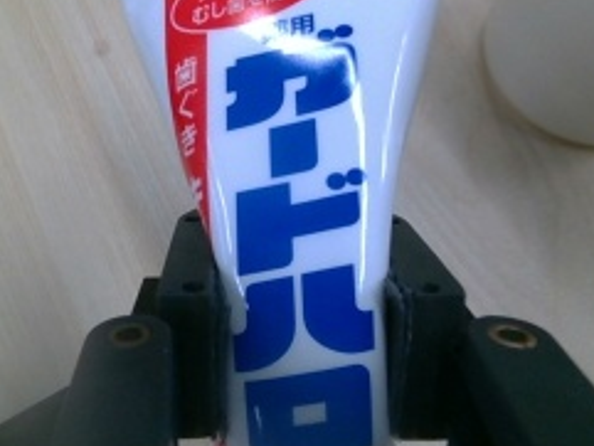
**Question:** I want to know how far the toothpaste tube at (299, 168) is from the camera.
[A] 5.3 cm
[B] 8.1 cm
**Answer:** [B]

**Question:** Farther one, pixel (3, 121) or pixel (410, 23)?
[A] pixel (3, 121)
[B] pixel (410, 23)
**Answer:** [A]

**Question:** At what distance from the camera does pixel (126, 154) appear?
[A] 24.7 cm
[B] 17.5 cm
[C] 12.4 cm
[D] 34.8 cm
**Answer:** [B]

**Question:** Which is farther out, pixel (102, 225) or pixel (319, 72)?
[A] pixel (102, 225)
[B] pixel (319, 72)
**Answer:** [A]

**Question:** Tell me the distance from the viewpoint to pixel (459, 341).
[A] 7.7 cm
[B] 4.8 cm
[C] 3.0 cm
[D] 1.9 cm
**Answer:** [A]

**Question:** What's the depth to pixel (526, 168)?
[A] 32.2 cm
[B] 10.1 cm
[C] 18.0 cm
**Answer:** [C]

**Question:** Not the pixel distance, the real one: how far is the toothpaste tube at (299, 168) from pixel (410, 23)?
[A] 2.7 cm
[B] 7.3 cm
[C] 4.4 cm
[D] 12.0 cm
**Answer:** [A]

